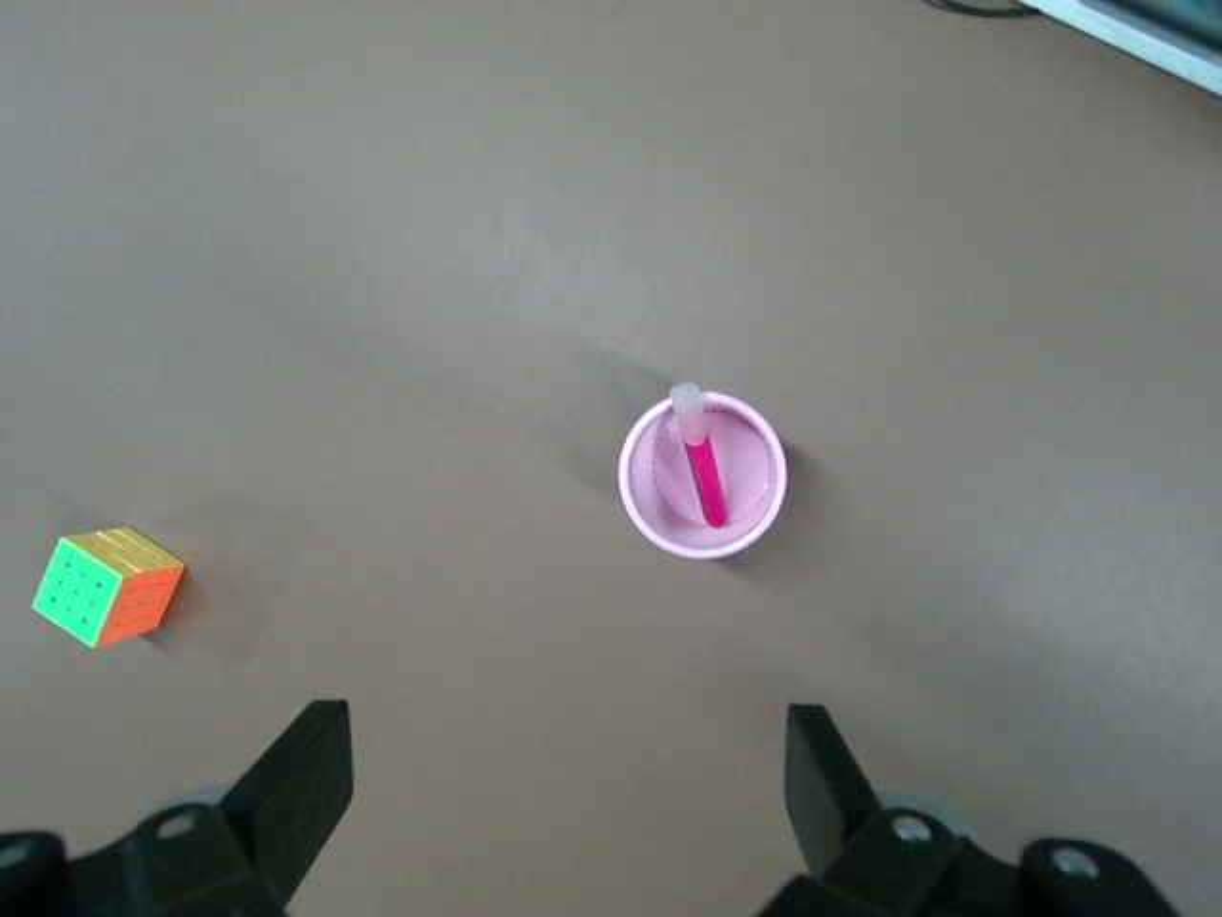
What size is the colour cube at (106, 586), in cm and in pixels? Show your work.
Physical size ≈ 8.7 cm
Opposite edges: (79, 639), (136, 531)
Apparent size = √((136 − 79)² + (639 − 531)²) = 122 px
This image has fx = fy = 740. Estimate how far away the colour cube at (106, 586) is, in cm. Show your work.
Depth = focal length × physical size / apparent size = 740 × 8.7 / 122 = 52.8 cm
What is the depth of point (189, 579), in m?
0.569
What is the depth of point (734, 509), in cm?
48.3
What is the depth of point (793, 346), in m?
0.478
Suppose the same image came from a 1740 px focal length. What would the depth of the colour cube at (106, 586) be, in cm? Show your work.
Depth = focal length × physical size / apparent size = 1740 × 8.7 / 122 = 124.1 cm
